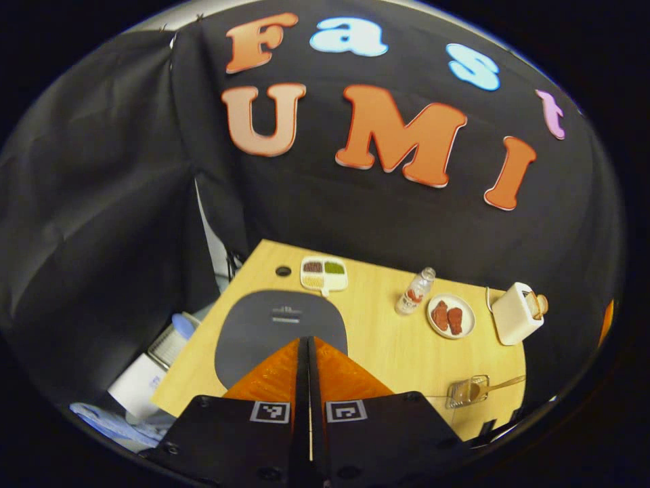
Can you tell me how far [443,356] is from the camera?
0.468 meters

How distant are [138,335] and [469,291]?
148.8 cm

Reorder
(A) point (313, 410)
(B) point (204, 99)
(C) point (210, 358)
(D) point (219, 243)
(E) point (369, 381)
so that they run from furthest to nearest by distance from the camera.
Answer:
(D) point (219, 243)
(B) point (204, 99)
(C) point (210, 358)
(E) point (369, 381)
(A) point (313, 410)

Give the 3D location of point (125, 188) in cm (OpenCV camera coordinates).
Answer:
(-66.2, -22.2, 47.3)

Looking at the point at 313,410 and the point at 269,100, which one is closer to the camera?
the point at 313,410

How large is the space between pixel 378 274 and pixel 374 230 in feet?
0.610

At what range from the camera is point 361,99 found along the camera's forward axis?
1.539 ft

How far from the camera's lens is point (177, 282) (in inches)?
35.57

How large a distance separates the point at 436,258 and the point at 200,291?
128.1cm

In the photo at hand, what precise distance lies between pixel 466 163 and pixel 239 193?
90.4cm

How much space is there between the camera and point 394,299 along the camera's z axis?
0.672 meters

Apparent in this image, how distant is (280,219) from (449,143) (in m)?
0.690

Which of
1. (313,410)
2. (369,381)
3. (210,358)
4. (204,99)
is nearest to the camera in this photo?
(313,410)

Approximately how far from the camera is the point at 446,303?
0.645 meters

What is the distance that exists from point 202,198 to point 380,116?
88.0 cm

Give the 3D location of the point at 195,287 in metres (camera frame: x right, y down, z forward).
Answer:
(-0.756, 0.291, 1.085)

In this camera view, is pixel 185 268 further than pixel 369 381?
Yes

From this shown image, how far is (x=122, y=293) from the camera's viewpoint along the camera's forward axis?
52.8 centimetres

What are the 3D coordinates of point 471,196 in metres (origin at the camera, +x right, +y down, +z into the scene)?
(0.457, -0.164, 0.543)

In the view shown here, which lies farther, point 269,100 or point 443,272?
point 443,272

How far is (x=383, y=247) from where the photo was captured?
77.7cm

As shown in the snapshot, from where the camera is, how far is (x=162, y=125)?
557 mm

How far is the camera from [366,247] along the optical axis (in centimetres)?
80.0
